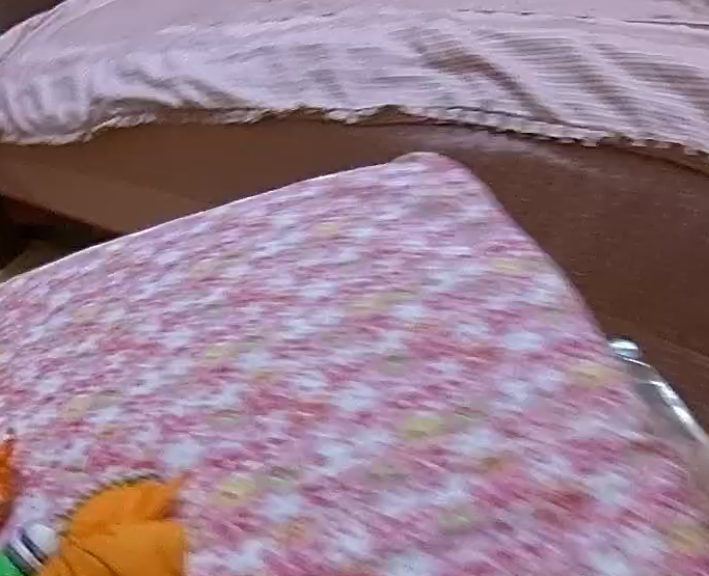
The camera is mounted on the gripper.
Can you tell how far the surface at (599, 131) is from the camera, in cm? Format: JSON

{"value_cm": 58.3}

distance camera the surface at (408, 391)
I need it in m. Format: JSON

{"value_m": 0.208}

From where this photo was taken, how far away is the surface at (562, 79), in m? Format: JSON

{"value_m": 0.630}

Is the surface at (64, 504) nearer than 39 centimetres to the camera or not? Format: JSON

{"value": true}

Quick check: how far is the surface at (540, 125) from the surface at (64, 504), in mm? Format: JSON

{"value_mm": 570}

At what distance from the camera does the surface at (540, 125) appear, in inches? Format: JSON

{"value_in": 24.5}

